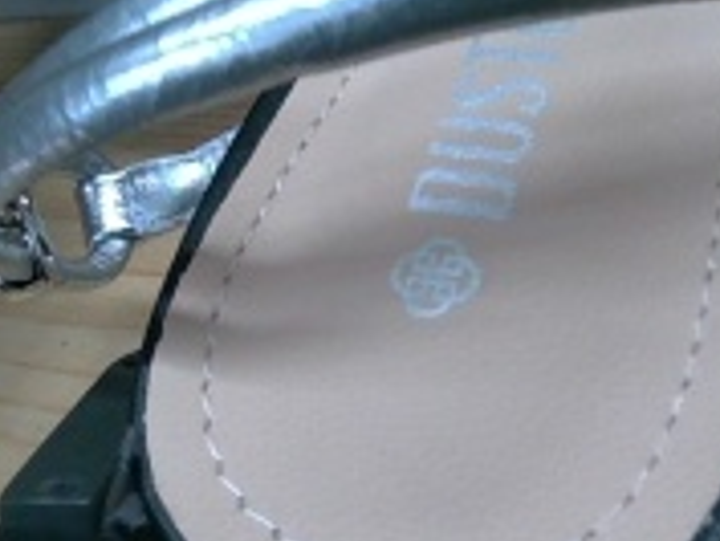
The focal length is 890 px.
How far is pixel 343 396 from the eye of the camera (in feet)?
0.227

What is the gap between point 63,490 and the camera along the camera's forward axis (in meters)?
0.065

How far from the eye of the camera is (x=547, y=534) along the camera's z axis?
58 millimetres

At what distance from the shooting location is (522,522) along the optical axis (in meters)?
0.059

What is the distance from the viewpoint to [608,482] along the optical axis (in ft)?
0.194

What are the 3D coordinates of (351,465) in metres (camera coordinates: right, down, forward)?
(-0.001, 0.015, 0.066)

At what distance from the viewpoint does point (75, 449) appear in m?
0.072

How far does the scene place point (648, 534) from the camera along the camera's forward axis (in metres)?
0.056

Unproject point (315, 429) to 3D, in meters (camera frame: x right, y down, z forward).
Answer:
(-0.003, 0.012, 0.068)

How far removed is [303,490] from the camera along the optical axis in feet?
0.215

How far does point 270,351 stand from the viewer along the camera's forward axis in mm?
73

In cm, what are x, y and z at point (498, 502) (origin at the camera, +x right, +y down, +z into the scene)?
(1.0, 1.6, 6.1)
